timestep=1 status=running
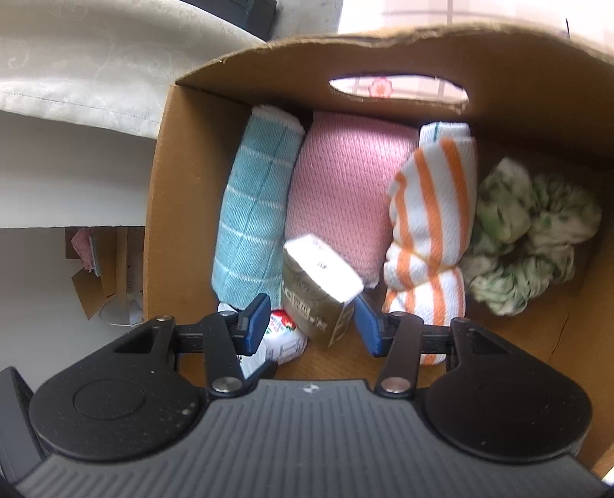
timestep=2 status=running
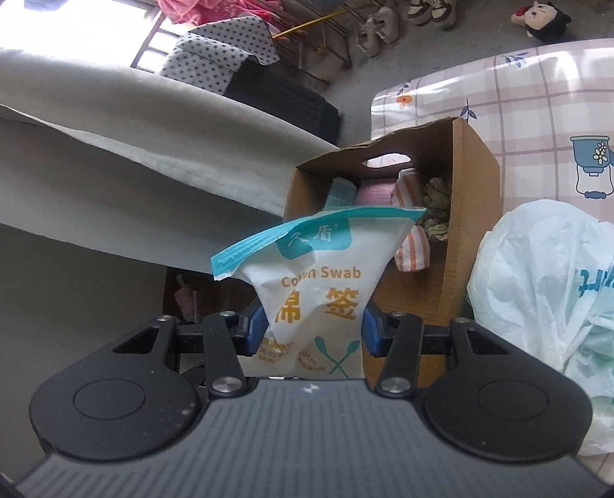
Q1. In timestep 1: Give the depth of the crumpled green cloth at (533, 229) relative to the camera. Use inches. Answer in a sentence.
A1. The crumpled green cloth at (533, 229) is at a depth of 4.6 inches.

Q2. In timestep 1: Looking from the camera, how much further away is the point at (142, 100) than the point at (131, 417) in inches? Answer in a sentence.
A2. Compared with the point at (131, 417), the point at (142, 100) is farther from the lens by 15.0 inches.

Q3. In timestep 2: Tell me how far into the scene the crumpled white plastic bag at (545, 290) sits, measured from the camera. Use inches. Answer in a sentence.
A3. From the lens, the crumpled white plastic bag at (545, 290) is about 5.8 inches away.

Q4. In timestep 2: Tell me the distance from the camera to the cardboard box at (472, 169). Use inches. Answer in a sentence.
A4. From where the picture was taken, the cardboard box at (472, 169) is about 9.5 inches away.

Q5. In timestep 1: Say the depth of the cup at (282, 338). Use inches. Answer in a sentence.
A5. Relative to the camera, the cup at (282, 338) sits at a depth of 7.6 inches.

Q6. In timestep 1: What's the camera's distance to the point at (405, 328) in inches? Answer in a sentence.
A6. The camera depth at the point at (405, 328) is 3.5 inches.

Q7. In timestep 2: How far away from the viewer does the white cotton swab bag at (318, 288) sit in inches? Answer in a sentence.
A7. Along the camera's viewing axis, the white cotton swab bag at (318, 288) is 4.4 inches out.

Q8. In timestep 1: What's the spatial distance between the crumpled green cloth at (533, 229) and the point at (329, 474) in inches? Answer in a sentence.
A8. Measured point to point, the crumpled green cloth at (533, 229) and the point at (329, 474) are 5.8 inches apart.

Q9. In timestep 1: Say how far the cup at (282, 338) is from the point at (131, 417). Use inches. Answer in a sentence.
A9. The point at (131, 417) lies at a distance from the cup at (282, 338) of about 6.3 inches.

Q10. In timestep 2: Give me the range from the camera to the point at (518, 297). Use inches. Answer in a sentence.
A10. Relative to the camera, the point at (518, 297) sits at a depth of 6.6 inches.

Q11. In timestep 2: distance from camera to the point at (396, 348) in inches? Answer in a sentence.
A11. From where the picture was taken, the point at (396, 348) is about 2.9 inches away.

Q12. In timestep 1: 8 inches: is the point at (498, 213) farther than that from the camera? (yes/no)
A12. no

